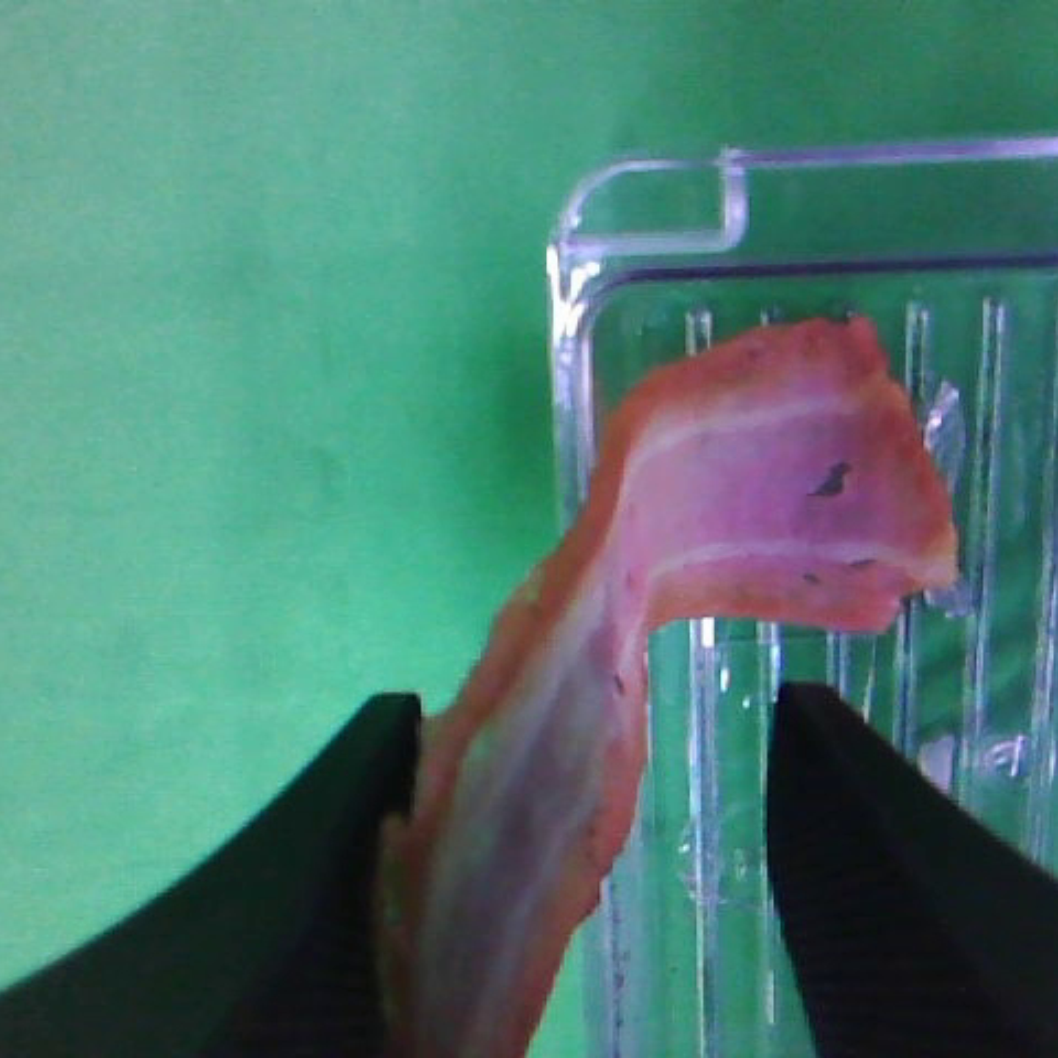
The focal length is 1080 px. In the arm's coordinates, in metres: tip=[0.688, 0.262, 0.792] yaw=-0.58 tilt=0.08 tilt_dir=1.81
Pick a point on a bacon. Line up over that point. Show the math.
Bacon: pixel (763, 483)
Spot straight below the gripper: (590, 766)
Offset right in the picture ≈ 0.024 m
Offset up in the picture ≈ 0.016 m
Picture right, in the arm's axes = (cos(yaw), sin(yaw)) = (cos(-0.58), sin(-0.58)) = (0.836, -0.548)
Picture up, in the arm's axes = (-sin(yaw), cos(yaw)) = (0.548, 0.836)
Move = offset right * picture right + offset up * picture up = 0.024 * (0.836, -0.548) + 0.016 * (0.548, 0.836) = (0.029, 0.000) m
Goal = tip + move = (0.688, 0.262) + (0.029, 0.000) = (0.717, 0.262) m
Length of the move = sqrt(0.029^2 + 0.000^2) = 0.029 m
Lined up before moving (within 0.02 m)? 0.029 >= 0.02, so no
